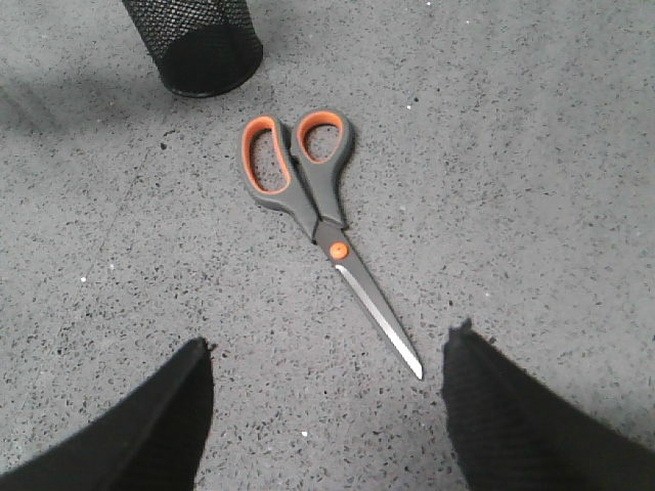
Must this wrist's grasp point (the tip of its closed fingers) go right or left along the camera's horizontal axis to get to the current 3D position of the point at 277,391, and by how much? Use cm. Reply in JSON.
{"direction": "left", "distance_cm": 2.7}

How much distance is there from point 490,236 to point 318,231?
0.097 metres

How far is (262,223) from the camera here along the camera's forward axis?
30.9 cm

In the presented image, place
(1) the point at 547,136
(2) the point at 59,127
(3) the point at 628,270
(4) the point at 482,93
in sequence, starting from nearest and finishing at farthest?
(3) the point at 628,270 → (1) the point at 547,136 → (4) the point at 482,93 → (2) the point at 59,127

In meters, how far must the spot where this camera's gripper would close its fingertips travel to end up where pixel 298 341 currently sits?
0.151

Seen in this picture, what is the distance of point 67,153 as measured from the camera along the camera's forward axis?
0.368 metres

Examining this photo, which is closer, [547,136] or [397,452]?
[397,452]

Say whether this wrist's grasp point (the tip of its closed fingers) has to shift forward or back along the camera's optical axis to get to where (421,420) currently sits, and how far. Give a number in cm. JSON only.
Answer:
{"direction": "forward", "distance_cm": 11.8}

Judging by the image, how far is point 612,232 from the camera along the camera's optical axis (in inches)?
10.70

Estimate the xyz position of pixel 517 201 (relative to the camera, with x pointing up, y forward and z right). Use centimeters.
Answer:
(2.0, 29.1, 10.8)

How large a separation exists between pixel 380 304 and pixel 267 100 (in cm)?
18.6

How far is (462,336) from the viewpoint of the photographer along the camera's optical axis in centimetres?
10.9

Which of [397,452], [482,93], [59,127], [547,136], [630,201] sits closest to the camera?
[397,452]

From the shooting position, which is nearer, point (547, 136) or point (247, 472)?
point (247, 472)

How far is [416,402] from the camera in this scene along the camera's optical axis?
0.240 meters

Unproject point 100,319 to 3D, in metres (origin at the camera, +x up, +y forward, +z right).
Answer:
(-0.049, 0.289, -0.132)

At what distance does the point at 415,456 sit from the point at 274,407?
0.070m

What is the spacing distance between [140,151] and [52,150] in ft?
0.232

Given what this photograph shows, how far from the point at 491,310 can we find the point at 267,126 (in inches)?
7.43

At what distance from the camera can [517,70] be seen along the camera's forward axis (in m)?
0.348

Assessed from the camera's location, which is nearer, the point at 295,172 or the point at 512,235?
the point at 512,235

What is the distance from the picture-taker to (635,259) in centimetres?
26.2

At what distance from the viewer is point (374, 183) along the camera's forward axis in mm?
313

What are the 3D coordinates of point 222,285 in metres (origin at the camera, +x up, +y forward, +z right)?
(-0.029, 0.289, -0.063)

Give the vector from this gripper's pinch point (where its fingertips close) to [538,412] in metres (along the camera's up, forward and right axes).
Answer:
(0.004, -0.039, 0.032)

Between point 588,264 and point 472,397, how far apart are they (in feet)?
0.653

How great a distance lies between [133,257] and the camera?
0.309 metres
